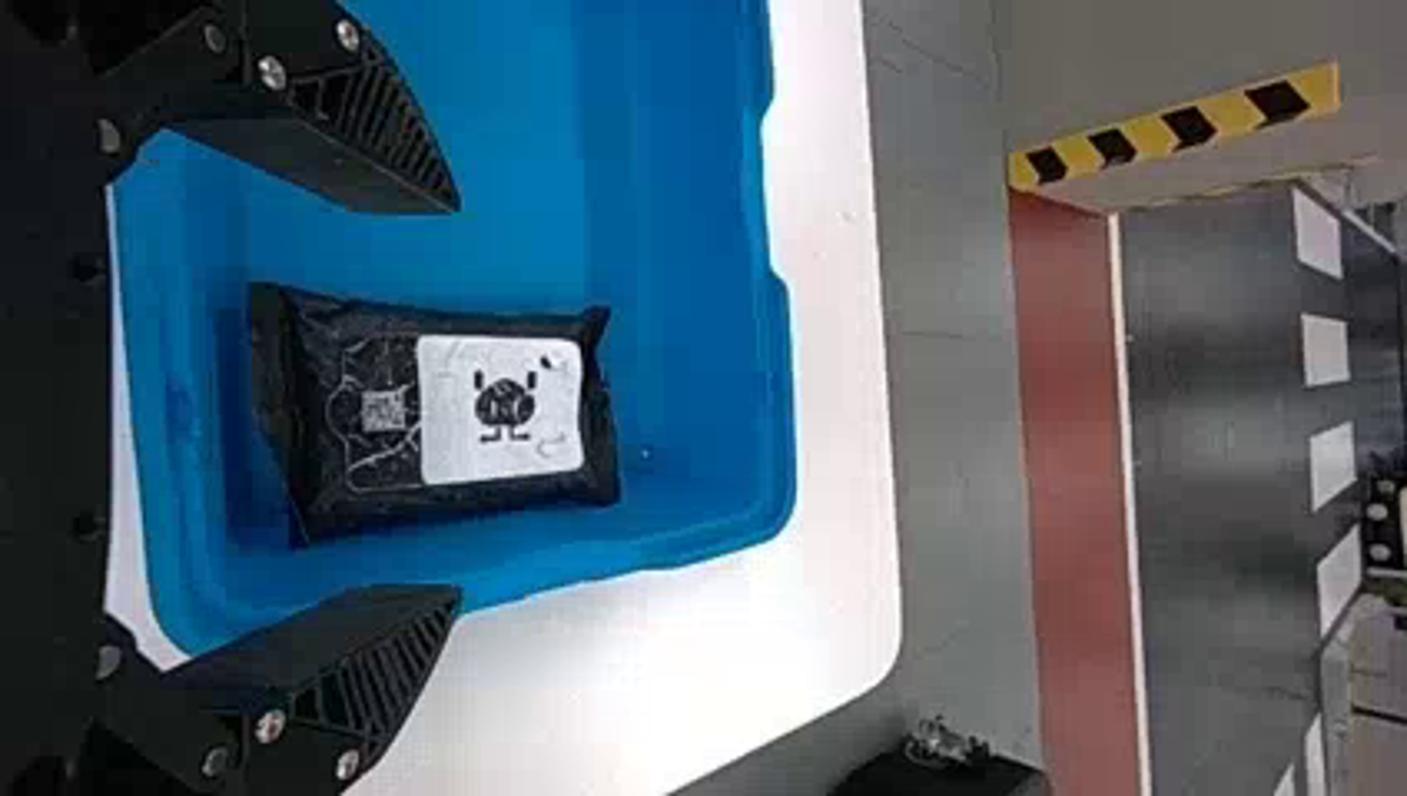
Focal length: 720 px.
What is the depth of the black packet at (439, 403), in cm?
27.6
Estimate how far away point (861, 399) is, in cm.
50.1
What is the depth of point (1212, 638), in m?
3.672
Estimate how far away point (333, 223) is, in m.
0.281
